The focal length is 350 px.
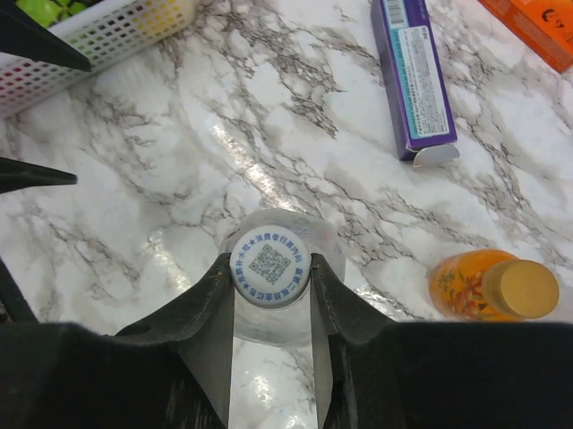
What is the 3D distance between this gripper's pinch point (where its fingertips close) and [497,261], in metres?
0.203

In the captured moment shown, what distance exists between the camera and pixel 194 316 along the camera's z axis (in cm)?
8.4

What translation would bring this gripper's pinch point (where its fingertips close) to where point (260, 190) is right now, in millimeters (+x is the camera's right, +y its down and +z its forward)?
(-25, -47, 234)

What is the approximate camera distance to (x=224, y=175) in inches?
15.32

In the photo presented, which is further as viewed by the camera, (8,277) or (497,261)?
(8,277)

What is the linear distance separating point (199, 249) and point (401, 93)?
0.263 meters

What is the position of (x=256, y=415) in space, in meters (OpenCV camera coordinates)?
(-0.008, 0.047, 0.082)

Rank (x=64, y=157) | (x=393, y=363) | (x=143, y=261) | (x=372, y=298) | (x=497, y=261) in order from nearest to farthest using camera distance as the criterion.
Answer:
(x=393, y=363) < (x=497, y=261) < (x=372, y=298) < (x=143, y=261) < (x=64, y=157)

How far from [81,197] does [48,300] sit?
0.386ft

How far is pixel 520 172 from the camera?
0.364 m

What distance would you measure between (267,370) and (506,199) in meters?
0.387

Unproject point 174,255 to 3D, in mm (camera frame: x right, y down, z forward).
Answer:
(-123, 42, 377)

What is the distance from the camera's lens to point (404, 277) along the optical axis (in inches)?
13.94

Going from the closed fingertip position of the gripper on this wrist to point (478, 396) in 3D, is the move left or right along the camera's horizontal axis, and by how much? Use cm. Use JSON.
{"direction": "right", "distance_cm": 2.3}

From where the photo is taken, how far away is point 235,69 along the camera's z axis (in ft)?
1.352

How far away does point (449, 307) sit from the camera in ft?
1.002

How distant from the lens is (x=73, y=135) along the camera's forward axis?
0.414 m

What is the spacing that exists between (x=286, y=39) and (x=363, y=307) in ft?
1.306

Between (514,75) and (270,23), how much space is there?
28.3 centimetres

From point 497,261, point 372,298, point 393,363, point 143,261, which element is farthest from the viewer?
point 143,261

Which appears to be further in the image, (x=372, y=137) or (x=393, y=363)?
(x=372, y=137)

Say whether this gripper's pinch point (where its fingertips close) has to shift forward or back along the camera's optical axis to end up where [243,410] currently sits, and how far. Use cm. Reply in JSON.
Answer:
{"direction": "back", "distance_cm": 8.1}

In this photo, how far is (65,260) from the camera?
1.268 feet

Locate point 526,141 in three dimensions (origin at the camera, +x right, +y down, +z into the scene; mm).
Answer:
(253, -79, 369)

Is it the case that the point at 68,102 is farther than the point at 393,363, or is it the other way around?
the point at 68,102

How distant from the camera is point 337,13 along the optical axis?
0.415m

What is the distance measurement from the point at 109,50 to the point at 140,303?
0.283 metres
